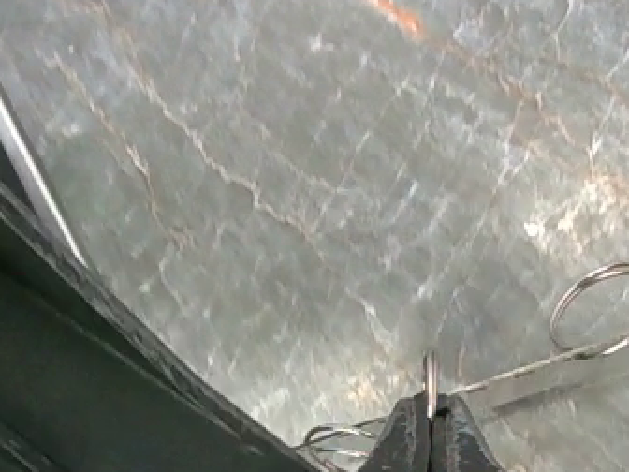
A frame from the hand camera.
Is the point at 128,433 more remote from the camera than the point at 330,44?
no
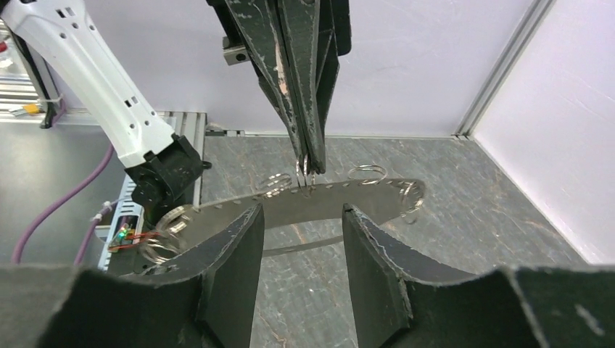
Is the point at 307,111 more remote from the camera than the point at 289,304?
no
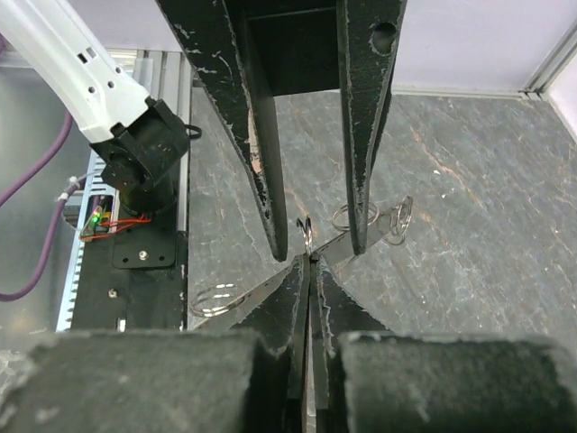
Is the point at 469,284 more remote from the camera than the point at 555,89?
no
